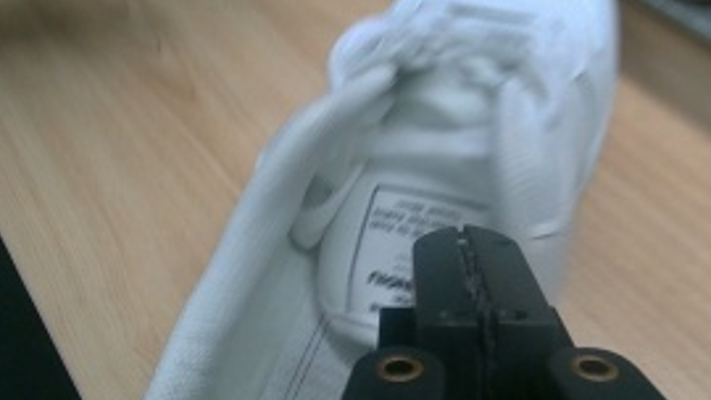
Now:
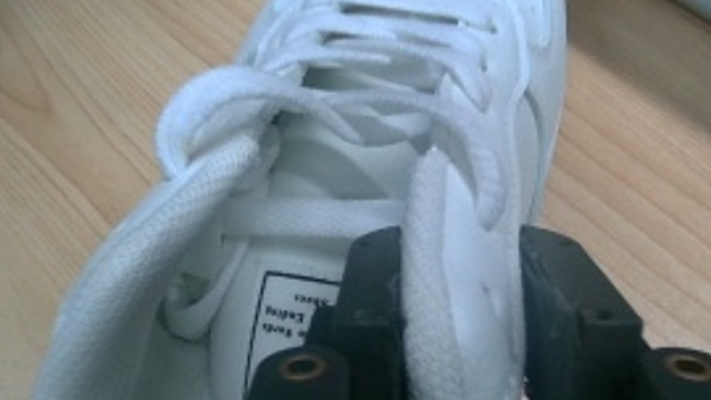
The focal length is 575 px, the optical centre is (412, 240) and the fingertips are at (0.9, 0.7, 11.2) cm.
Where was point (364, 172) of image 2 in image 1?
[458, 113]
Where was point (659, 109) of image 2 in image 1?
[695, 128]
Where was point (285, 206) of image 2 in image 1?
[397, 137]
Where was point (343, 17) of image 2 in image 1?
[450, 15]
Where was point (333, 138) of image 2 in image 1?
[437, 86]
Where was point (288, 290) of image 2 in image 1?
[393, 198]
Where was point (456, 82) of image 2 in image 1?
[528, 59]
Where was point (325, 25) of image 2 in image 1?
[438, 15]
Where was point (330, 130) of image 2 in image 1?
[437, 78]
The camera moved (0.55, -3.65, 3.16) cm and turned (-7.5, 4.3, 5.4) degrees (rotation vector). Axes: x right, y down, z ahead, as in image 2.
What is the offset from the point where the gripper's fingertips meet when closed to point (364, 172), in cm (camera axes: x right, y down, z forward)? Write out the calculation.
Match in image 1: (458, 113)
Lens distortion: small
Corrected for the turn = (458, 113) rotated by (7.5, -4.3, -5.4) degrees = (399, 30)
Shift in y = 30 - 172 = -142 px
Pixels from centre = 30 - 240 = -210 px
Depth = (focal length × move down - pixels from centre × move ahead) / shift = (575 × (-3.65) - (-210) × 3.16) / (-142) = (-2098.75 - (-663.6)) / (-142) = -1435.15 / (-142) = 10.1 cm
Right of the camera = (x - centre x) × depth / focal length = (364 - 412) × 10.1 / 575 = -0.8 cm
Down from the camera = (y - centre y) × depth / focal length = (172 - 240) × 10.1 / 575 = -1.2 cm
Offset = (right, down, depth) - fingertips = (-0.8, -1.2, 10.1) - (0.9, 0.7, 11.2) = (-1.7, -1.9, -1.1) cm
Would the fingertips close on that exact spot? no
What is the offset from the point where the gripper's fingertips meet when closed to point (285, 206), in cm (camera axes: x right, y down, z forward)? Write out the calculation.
Match in image 1: (397, 137)
Lens distortion: small
Corrected for the turn = (397, 137) rotated by (7.5, -4.3, -5.4) degrees = (339, 60)
Shift in y = 60 - 206 = -146 px
Pixels from centre = 60 - 240 = -180 px
Depth = (focal length × move down - pixels from centre × move ahead) / shift = (575 × (-3.65) - (-180) × 3.16) / (-146) = (-2098.75 - (-568.8)) / (-146) = -1529.95 / (-146) = 10.5 cm
Right of the camera = (x - centre x) × depth / focal length = (285 - 412) × 10.5 / 575 = -2.3 cm
Down from the camera = (y - centre y) × depth / focal length = (206 - 240) × 10.5 / 575 = -0.6 cm
Offset = (right, down, depth) - fingertips = (-2.3, -0.6, 10.5) - (0.9, 0.7, 11.2) = (-3.2, -1.3, -0.7) cm
Would the fingertips close on that exact spot? maybe
